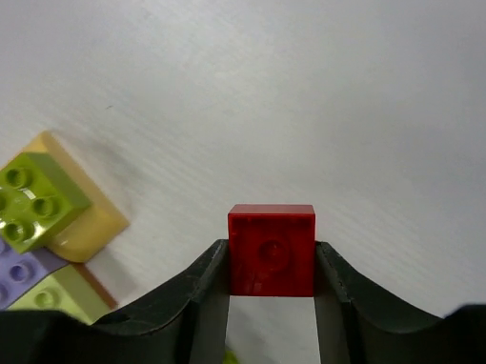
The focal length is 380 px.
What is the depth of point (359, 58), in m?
0.19
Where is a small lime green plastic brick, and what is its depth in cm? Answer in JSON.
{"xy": [30, 200], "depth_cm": 15.6}
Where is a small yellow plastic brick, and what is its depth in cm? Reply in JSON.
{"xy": [95, 227], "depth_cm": 17.9}
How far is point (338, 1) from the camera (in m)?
0.19
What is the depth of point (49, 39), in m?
0.19
